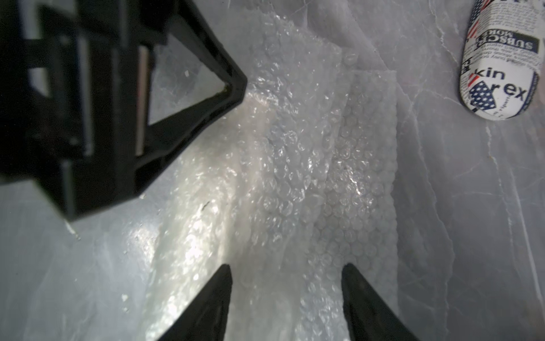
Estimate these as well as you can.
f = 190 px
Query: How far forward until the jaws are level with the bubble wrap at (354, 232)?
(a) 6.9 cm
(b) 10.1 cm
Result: (a) 6.9 cm
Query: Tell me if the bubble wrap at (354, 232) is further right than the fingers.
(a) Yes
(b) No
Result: (a) Yes
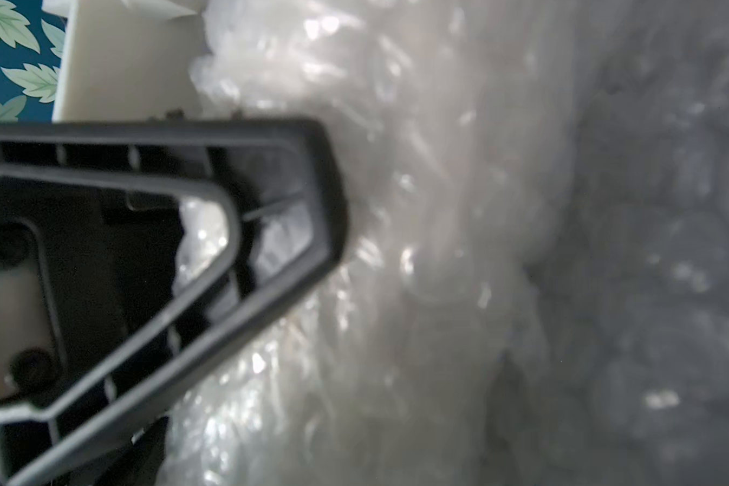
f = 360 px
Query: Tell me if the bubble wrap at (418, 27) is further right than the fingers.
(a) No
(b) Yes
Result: (b) Yes
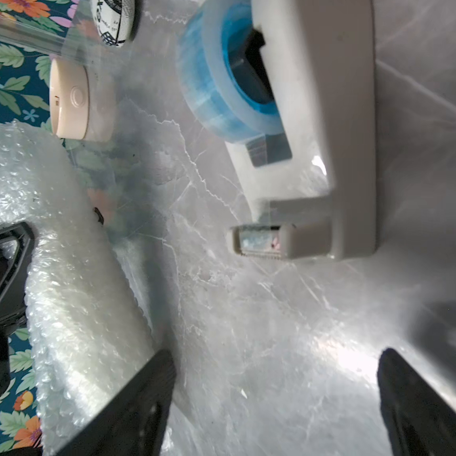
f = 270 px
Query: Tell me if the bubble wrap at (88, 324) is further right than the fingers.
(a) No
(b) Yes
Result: (a) No
